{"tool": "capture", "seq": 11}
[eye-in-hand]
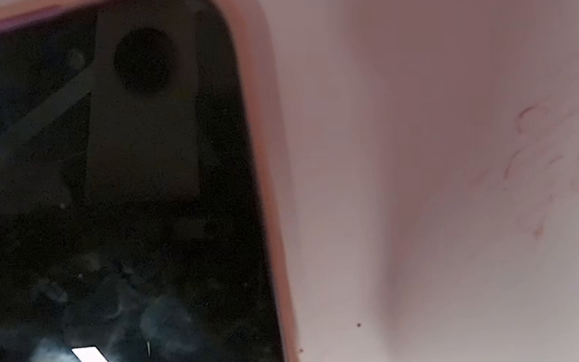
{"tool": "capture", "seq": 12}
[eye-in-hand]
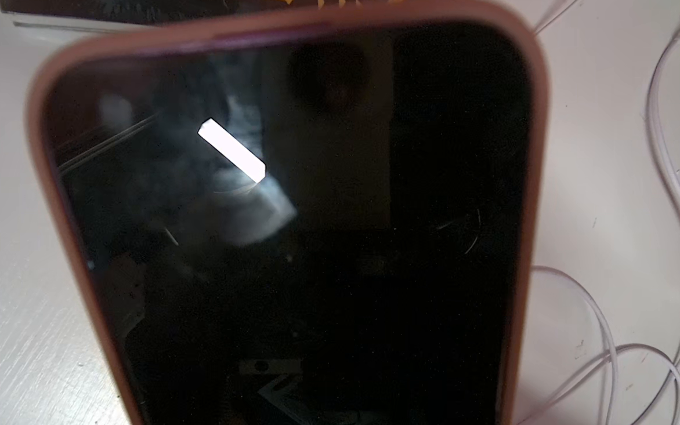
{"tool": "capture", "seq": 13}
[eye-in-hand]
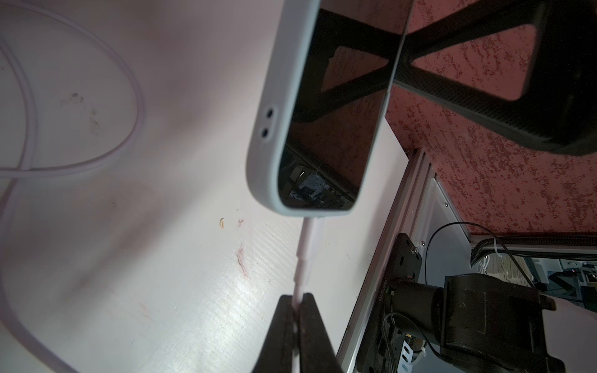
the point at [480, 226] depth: 20.0 inches
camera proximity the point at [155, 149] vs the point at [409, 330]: the point at [155, 149]
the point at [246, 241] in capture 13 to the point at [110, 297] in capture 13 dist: 3.9 inches
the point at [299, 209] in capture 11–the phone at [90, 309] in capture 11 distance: 2.0 inches
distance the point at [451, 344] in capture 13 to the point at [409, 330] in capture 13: 2.4 inches
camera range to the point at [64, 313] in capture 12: 7.0 inches
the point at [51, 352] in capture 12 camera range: 6.9 inches
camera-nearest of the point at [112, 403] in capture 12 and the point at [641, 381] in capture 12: the point at [112, 403] in capture 12
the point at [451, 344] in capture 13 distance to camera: 7.8 inches
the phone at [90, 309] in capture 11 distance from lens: 3.6 inches
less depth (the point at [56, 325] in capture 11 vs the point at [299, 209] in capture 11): the point at [56, 325] in capture 11
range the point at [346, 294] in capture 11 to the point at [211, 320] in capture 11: 1.4 inches
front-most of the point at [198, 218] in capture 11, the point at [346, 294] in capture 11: the point at [198, 218] in capture 11
